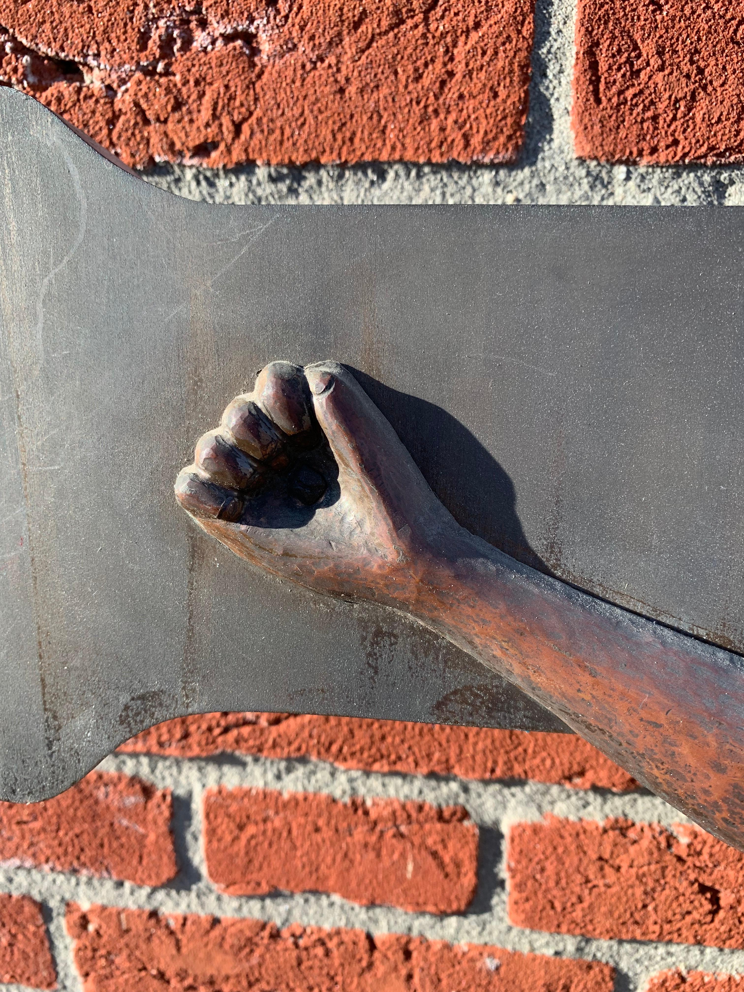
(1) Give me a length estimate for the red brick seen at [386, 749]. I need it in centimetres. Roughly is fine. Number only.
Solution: 20
